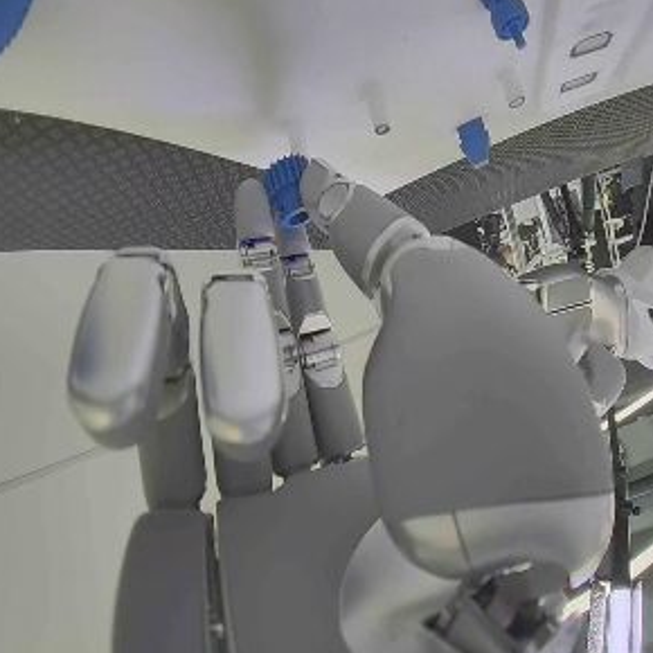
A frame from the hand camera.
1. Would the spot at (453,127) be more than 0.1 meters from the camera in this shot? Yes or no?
Yes
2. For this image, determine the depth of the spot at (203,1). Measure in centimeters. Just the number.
6.6
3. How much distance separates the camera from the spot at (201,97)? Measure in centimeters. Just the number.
10.6
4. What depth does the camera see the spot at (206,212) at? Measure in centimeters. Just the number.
22.0
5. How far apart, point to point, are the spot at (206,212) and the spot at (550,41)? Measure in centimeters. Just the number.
24.0
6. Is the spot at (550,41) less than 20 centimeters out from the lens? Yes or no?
Yes
